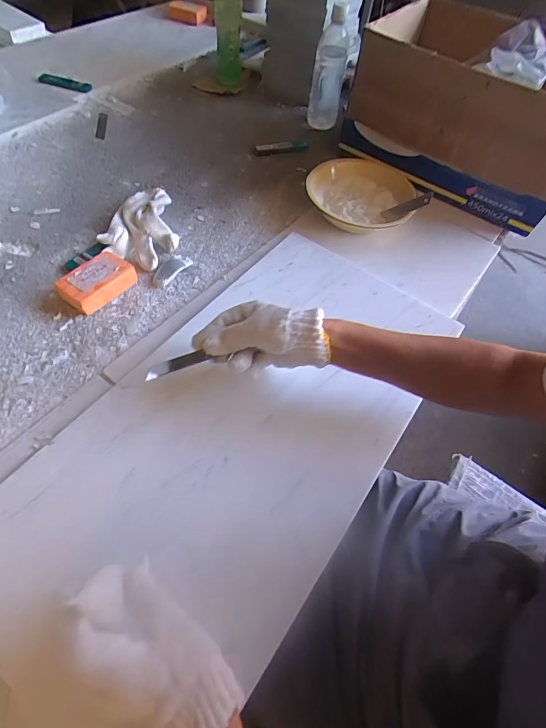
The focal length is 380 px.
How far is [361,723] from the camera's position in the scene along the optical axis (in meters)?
0.375

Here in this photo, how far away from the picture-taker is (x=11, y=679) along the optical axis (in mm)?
310

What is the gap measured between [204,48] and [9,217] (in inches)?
36.74

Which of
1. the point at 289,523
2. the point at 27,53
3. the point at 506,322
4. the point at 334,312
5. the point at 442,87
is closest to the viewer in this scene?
the point at 289,523

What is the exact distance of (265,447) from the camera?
0.446 metres

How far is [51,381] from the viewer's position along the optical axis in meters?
0.473

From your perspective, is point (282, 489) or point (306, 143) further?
point (306, 143)

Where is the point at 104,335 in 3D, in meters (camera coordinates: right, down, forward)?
(-0.227, -0.039, 0.513)

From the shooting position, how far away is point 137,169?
0.714m

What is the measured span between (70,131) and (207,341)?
668 millimetres

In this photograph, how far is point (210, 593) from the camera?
1.126ft

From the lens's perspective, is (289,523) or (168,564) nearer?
(168,564)

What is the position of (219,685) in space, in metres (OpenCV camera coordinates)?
(-0.039, 0.234, 0.277)

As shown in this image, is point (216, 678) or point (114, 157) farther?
point (114, 157)

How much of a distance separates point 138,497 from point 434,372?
327 mm

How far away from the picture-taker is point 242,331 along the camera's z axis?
40.1 cm

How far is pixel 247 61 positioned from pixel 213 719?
1229 mm

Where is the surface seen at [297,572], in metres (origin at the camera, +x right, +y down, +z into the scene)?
(0.023, 0.202, 0.368)

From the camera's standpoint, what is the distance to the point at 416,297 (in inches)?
22.43

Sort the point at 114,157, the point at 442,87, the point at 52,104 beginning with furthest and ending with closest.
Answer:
the point at 52,104, the point at 114,157, the point at 442,87

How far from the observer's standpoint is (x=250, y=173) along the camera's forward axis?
731mm

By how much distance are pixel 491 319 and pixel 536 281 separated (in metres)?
0.300

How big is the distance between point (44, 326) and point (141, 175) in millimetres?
360
